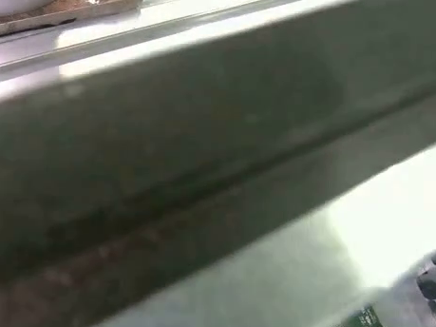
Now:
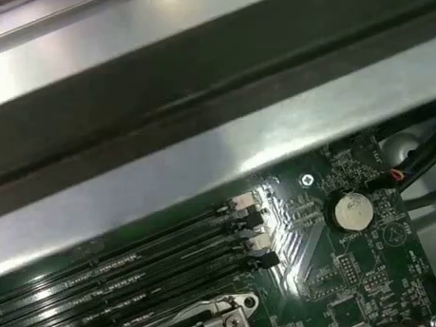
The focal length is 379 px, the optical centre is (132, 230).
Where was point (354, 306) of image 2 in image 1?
out of view
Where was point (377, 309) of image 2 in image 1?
out of view
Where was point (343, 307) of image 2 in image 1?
out of view
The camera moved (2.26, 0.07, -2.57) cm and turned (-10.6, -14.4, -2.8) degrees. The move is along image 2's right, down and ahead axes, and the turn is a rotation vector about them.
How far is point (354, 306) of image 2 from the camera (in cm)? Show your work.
Same point in image 1: out of view, so can't triangulate
Depth by eye ≈ 19.4 cm
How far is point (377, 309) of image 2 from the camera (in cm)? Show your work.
Same point in image 1: out of view, so can't triangulate
Depth by eye ≈ 19.4 cm
